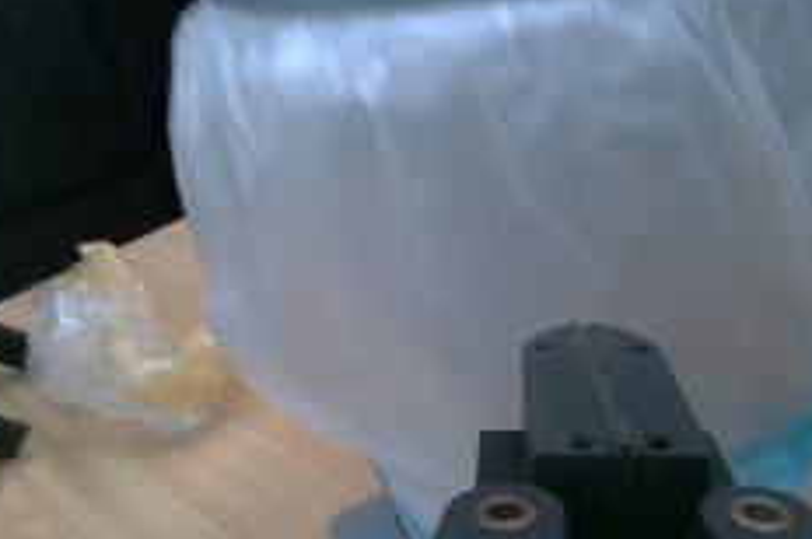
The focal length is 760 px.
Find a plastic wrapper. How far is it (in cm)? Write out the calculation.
Location: (106, 365)
Edge pixels: (39, 285), (196, 425)
Size in pixels = sqrt((196 - 39)^2 + (425 - 285)^2) = 210 px
Real size: about 11.0 cm
Depth = focal length * real size / size in pixels = 760 * 11.0 / 210 = 39.8 cm
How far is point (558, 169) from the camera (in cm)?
14.0
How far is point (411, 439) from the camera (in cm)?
20.5
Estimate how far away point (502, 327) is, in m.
0.162
